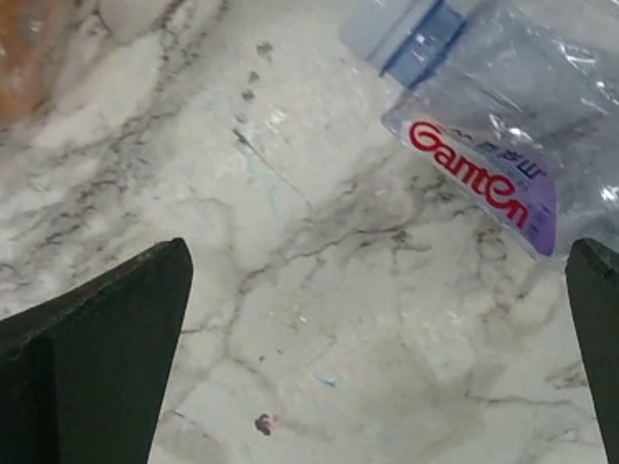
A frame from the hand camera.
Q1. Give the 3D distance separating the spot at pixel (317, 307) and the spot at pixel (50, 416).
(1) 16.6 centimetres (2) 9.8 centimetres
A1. 1

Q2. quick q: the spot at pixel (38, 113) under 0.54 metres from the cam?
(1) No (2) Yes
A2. 2

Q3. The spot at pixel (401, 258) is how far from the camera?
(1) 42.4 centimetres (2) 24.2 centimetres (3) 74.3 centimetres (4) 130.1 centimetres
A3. 2

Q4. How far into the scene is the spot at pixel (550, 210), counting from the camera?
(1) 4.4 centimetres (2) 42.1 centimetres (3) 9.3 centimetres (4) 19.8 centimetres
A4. 4

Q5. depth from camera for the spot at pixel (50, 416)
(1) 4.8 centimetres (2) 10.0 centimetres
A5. 2

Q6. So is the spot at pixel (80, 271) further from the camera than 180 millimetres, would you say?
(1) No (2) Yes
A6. 2

